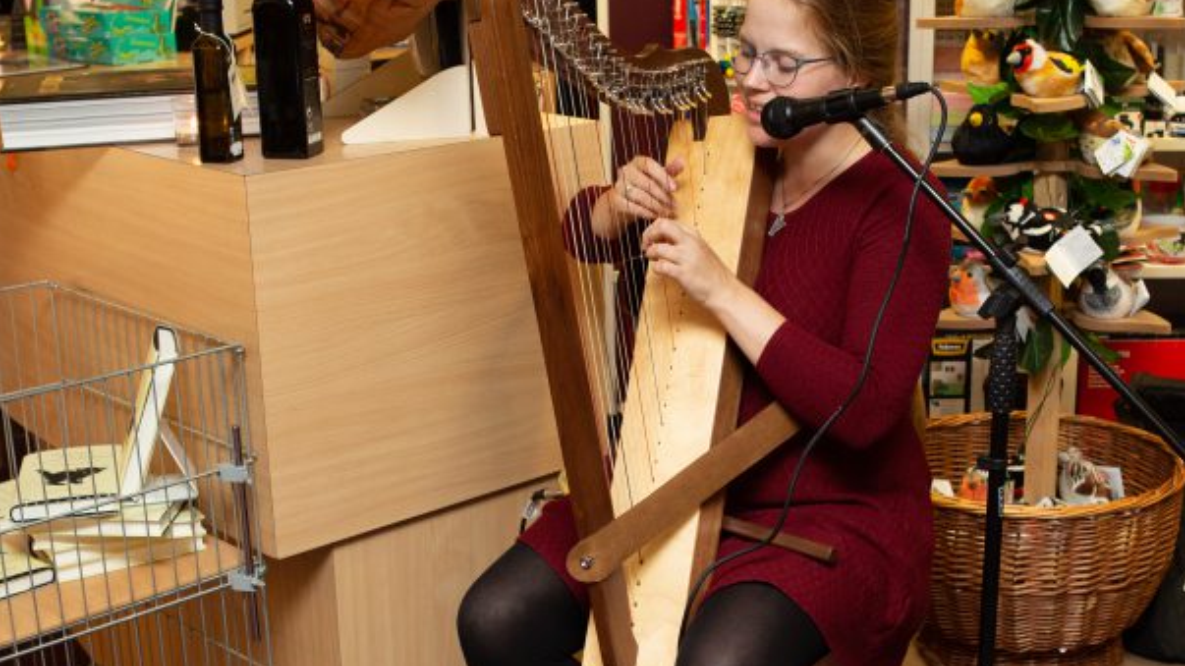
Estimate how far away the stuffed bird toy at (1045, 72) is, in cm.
267.8
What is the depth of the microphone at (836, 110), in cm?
177.2
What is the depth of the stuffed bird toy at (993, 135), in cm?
272.5
